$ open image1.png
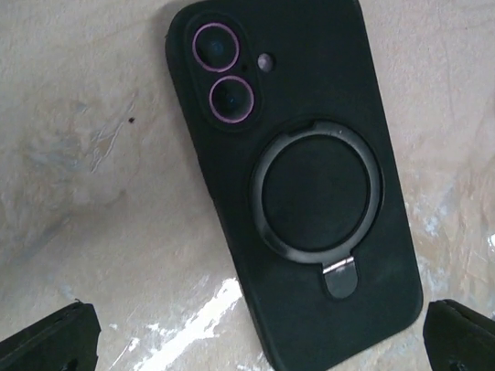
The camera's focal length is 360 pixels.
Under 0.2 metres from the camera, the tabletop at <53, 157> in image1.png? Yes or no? yes
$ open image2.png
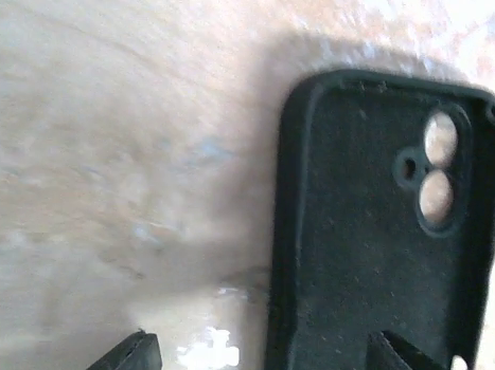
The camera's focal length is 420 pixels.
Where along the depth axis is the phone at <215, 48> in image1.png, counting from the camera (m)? 0.121 metres.
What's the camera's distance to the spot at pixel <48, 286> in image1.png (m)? Close to 0.126 metres.
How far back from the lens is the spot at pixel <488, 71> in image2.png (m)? Depth: 0.135 metres.
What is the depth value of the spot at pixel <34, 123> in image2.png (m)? Looks like 0.083 metres.
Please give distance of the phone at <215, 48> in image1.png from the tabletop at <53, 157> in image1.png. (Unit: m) They're about 0.066 metres apart.
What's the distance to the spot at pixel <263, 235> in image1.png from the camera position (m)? Maybe 0.132 metres.
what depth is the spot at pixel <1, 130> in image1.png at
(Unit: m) Roughly 0.117 metres.
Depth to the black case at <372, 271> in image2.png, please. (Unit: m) It's roughly 0.120 metres from the lens.
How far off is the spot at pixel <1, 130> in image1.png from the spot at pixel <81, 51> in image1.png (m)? Just about 0.037 metres.
